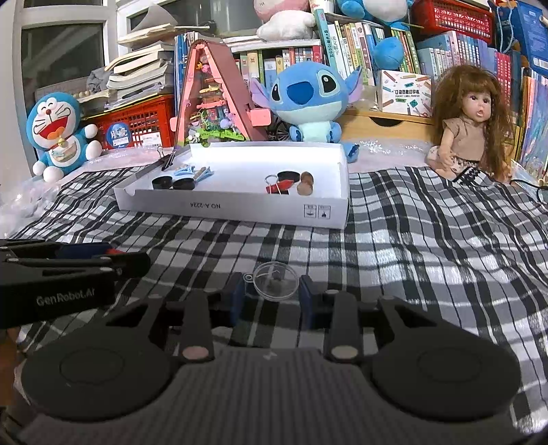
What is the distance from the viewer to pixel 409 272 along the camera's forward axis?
183mm

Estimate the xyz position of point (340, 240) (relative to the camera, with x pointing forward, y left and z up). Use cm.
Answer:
(23.7, -6.6, -2.1)

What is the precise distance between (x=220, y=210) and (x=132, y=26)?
942 mm

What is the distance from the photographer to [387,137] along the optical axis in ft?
1.61

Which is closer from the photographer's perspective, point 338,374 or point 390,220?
point 338,374

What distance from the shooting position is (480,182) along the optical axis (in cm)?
33.8

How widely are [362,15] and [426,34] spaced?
181 millimetres

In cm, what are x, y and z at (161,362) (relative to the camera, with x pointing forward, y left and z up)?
(4.9, 2.6, -3.4)

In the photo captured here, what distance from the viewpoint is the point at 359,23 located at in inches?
17.17

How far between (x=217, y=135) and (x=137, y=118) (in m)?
0.28

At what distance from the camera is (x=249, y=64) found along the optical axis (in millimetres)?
512

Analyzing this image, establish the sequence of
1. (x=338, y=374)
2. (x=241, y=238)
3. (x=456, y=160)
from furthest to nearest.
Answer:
1. (x=456, y=160)
2. (x=241, y=238)
3. (x=338, y=374)

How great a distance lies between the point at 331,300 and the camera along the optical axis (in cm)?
9.0

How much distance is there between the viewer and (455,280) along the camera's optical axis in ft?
0.56

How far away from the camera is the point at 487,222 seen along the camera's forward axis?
0.23 meters

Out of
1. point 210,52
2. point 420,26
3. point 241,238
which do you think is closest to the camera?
point 241,238

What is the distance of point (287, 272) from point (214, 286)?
0.196 ft

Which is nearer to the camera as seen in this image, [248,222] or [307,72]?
[248,222]

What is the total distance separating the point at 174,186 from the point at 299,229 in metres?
0.20

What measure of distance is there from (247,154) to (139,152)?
12.39 inches

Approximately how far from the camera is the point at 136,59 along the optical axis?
482 mm

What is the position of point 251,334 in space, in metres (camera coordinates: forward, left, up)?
(0.156, 0.013, -0.077)

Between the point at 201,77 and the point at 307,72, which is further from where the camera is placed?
the point at 201,77
